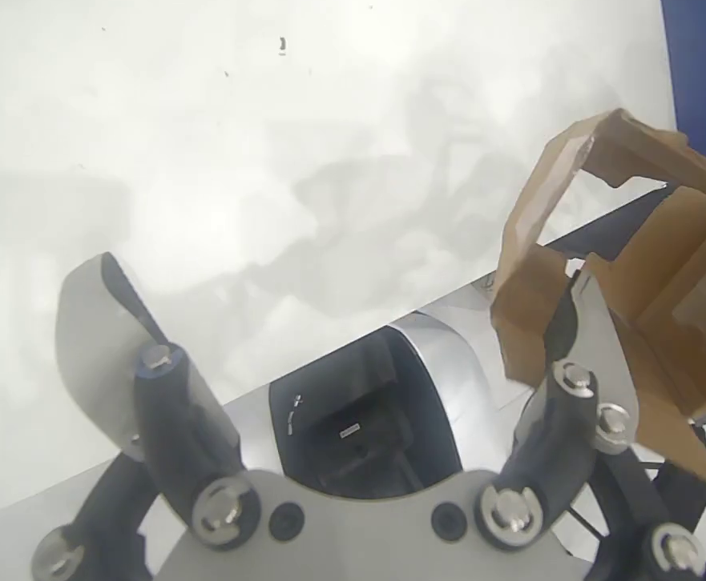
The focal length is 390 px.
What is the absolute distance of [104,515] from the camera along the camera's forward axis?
0.262 feet

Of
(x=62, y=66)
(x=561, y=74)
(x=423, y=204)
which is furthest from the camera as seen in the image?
(x=561, y=74)

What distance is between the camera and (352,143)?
0.881 feet

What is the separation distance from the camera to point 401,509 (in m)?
0.06

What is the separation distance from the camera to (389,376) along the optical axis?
773mm

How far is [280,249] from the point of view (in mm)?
258

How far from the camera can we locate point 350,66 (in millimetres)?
259

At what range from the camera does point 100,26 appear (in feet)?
0.64

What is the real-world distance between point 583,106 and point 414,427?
1.992 feet

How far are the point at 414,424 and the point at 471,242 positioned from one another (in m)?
0.51

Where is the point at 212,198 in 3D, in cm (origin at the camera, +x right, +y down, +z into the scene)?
(-8.6, -5.7, 23.5)

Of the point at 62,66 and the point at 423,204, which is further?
the point at 423,204

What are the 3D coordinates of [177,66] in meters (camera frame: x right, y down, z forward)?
(-0.103, -0.130, 0.214)

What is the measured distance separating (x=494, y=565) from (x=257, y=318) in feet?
0.72

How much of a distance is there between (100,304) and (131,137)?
161mm

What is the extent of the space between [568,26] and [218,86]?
1.174ft

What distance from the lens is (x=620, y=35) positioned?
38.9cm

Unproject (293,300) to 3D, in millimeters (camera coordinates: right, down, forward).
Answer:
(-40, 7, 268)

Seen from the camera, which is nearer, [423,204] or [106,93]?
[106,93]

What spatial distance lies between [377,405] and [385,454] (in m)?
0.09

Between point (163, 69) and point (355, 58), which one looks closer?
point (163, 69)

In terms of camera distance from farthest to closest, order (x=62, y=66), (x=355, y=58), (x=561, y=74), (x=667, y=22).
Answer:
(x=667, y=22) → (x=561, y=74) → (x=355, y=58) → (x=62, y=66)

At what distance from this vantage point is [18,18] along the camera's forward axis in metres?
0.18
